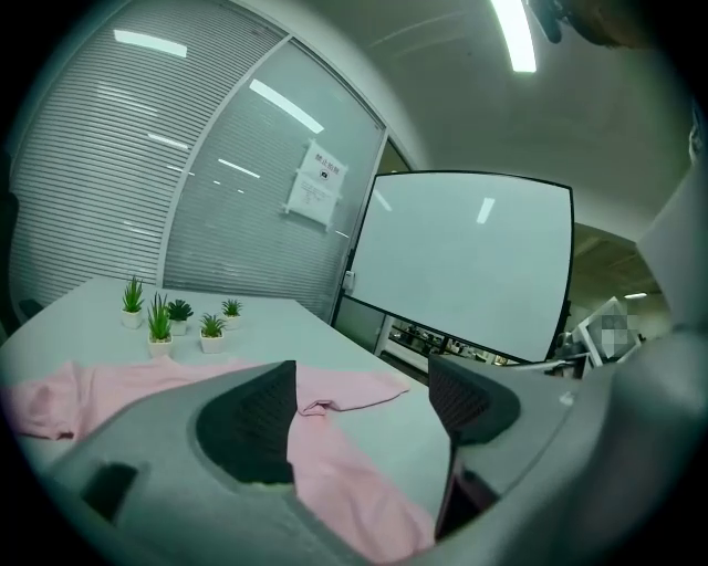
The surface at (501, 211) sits 64.2 centimetres from the camera.
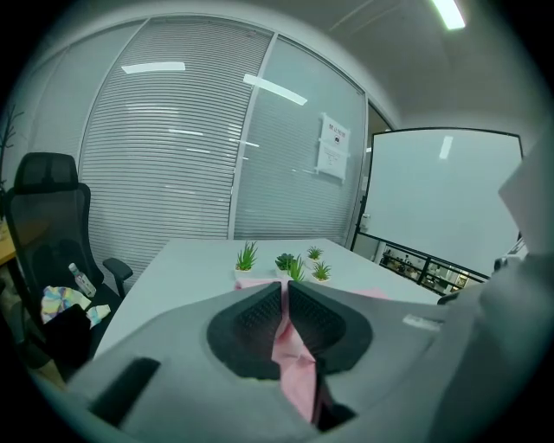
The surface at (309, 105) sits 77.1 centimetres from the camera.
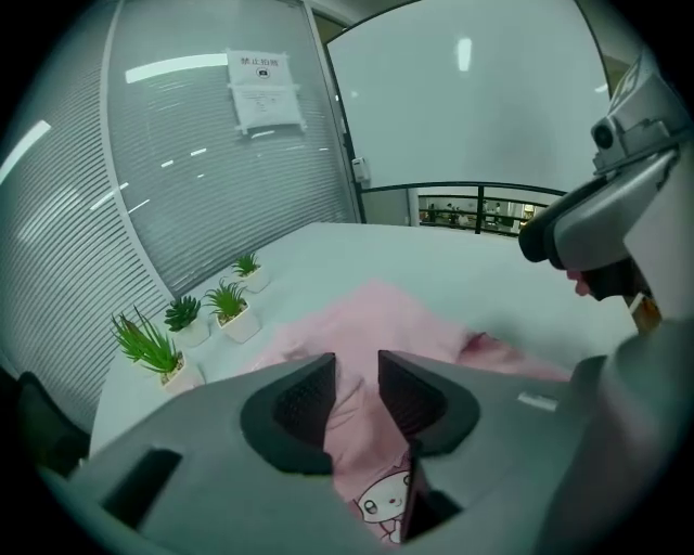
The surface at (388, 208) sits 146.6 centimetres from the camera.
